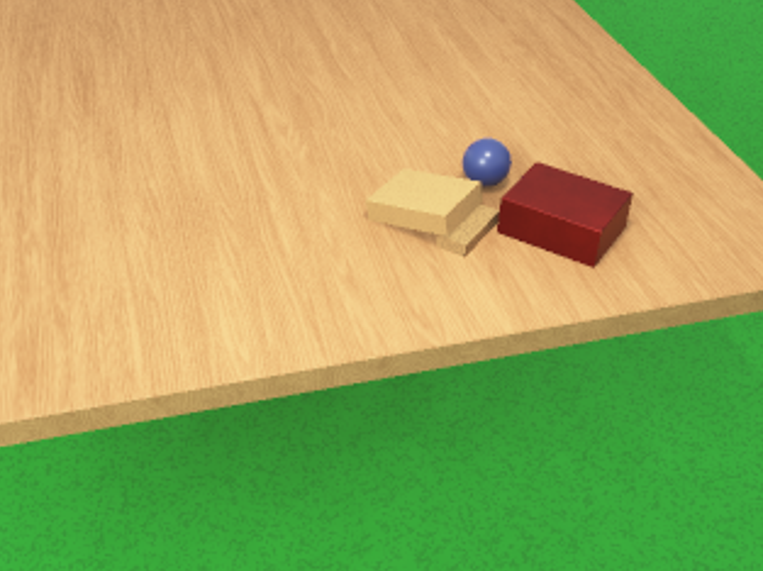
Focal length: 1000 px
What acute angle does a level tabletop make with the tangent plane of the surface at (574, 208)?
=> Approx. 2 degrees.
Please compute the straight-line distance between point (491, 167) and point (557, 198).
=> Approx. 0.087m.
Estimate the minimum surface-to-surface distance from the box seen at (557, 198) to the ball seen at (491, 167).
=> Approx. 0.026m.
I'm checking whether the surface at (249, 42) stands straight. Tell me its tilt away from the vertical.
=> Approx. 90 degrees.
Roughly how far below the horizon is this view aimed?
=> Approx. 39 degrees.
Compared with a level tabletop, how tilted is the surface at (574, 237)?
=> Approx. 89 degrees.
